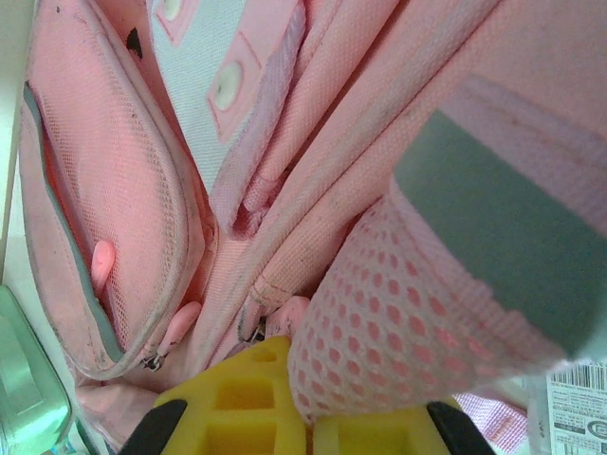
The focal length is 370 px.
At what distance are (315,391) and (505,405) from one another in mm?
165

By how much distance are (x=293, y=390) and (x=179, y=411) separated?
0.063 feet

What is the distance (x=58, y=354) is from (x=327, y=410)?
616 millimetres

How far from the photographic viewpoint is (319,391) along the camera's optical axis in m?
0.061

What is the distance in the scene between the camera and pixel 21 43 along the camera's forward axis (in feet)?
1.323

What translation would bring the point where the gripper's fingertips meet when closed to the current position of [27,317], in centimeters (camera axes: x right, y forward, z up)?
(-43.7, 49.1, -10.8)

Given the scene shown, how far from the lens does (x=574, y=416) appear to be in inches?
5.82

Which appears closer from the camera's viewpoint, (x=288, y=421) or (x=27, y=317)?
(x=288, y=421)

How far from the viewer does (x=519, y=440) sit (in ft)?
0.589

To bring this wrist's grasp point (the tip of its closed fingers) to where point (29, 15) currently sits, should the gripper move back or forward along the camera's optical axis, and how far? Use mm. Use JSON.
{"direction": "forward", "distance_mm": 292}

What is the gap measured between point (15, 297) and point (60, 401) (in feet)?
0.609

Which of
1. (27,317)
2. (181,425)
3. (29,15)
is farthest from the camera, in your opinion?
(27,317)

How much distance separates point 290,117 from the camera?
9.1 cm

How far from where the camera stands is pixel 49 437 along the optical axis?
55.9cm

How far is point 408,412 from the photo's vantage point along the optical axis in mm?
59

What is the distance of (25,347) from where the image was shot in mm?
553

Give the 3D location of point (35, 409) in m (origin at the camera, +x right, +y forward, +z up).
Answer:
(-0.376, 0.521, -0.256)

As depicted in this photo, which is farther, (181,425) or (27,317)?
(27,317)

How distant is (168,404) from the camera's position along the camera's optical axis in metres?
0.063

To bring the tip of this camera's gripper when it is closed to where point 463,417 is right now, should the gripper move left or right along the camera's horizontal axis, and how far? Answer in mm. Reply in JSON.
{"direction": "right", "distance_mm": 25}

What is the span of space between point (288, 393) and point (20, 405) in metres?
0.629

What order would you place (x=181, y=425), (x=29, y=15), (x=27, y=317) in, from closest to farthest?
(x=181, y=425) → (x=29, y=15) → (x=27, y=317)

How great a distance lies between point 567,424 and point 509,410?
3.1 centimetres

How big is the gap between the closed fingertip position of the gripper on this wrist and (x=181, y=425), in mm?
42

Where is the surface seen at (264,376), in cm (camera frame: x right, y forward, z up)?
(-0.7, 7.2, -2.9)

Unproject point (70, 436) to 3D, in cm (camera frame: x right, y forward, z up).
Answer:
(-34.6, 55.3, -31.3)
